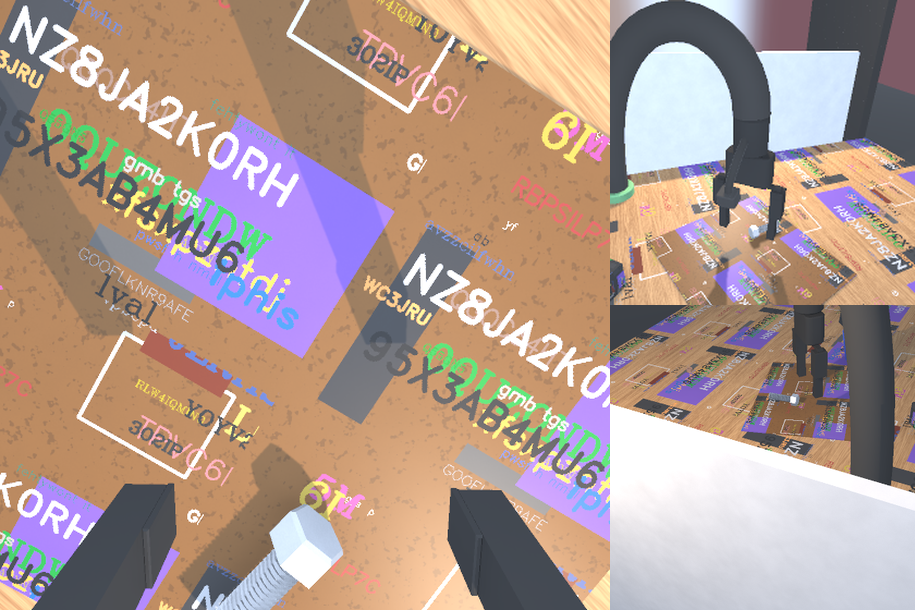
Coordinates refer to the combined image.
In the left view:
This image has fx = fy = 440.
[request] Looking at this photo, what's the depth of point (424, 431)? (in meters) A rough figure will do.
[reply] 0.18 m
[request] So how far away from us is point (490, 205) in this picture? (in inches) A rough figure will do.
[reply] 7 in
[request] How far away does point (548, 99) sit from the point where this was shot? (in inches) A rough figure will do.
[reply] 6 in
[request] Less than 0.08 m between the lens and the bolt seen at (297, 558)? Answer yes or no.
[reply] no
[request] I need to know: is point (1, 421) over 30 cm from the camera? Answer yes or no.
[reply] no
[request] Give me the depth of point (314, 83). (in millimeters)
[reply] 164 mm
